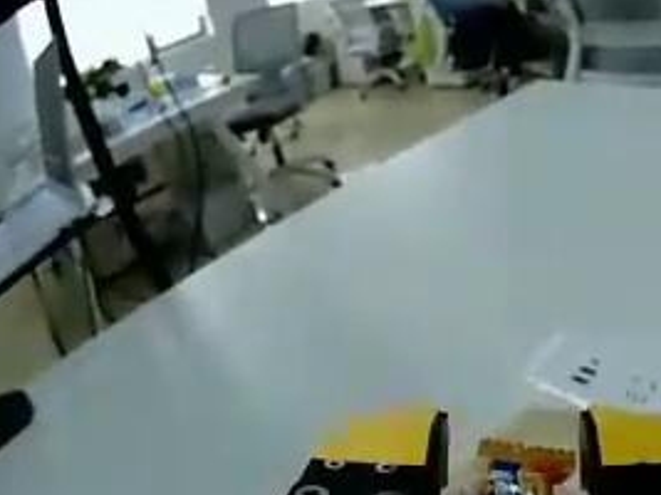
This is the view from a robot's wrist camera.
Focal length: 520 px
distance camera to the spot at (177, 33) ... 4257 millimeters.
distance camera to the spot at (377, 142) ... 3172 millimeters.
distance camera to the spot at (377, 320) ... 476 millimeters.
